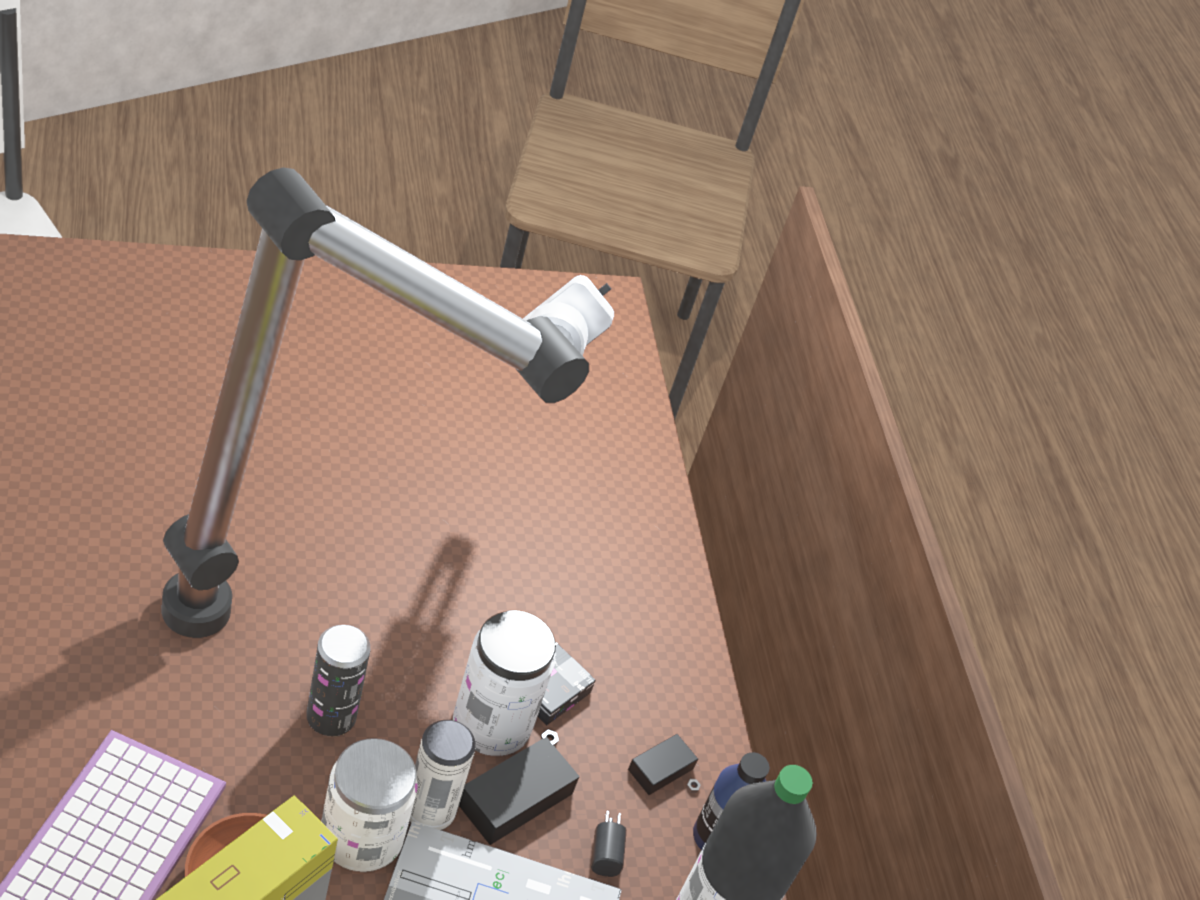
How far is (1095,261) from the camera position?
4.130 metres

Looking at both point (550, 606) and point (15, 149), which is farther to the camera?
point (15, 149)

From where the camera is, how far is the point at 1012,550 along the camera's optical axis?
3.390 m

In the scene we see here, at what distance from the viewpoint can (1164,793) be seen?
3.055 m

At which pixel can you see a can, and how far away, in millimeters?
(441, 772), 1639 millimeters

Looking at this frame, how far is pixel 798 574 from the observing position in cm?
226.8

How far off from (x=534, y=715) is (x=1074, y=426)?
7.352ft

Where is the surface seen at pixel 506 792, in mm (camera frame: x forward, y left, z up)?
(1734, 96, -353)

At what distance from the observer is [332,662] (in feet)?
5.509

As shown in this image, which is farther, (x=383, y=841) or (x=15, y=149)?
(x=15, y=149)

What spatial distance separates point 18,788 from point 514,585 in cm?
59.1

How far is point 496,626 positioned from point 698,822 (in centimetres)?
30.2

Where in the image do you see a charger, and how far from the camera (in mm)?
[609,848], 1717 mm

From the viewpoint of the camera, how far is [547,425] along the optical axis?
7.062 feet

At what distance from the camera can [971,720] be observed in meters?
1.779

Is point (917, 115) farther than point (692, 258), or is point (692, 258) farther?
point (917, 115)

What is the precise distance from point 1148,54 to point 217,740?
13.097ft

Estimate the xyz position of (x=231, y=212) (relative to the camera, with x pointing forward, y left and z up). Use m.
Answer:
(3.560, 0.779, 0.502)

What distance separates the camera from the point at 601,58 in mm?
4254
